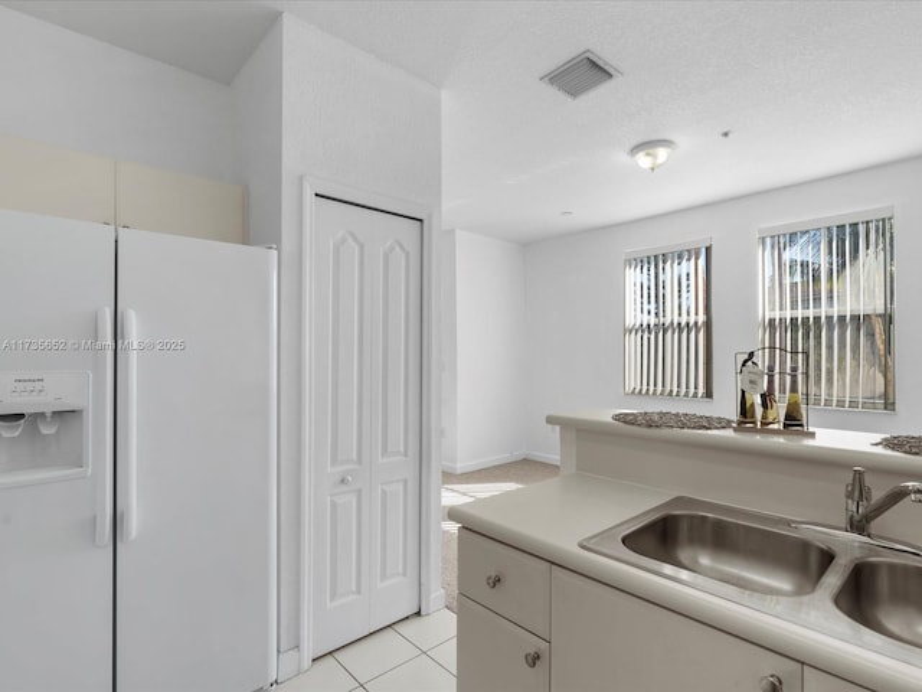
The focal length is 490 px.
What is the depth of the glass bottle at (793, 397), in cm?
146.8
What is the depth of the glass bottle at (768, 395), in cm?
151.9
